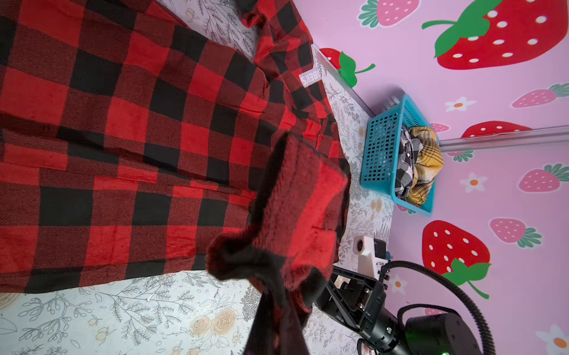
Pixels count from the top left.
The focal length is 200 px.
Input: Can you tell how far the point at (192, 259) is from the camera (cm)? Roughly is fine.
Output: 27 cm from the camera.
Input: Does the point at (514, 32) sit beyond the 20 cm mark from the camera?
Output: yep
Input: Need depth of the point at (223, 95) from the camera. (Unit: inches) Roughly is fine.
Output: I'd say 12 in.
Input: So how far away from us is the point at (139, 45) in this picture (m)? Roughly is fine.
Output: About 0.23 m from the camera.
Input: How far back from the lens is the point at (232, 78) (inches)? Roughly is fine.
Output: It's roughly 12 in from the lens.
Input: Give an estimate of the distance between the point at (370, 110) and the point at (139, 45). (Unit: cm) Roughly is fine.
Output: They're about 58 cm apart.
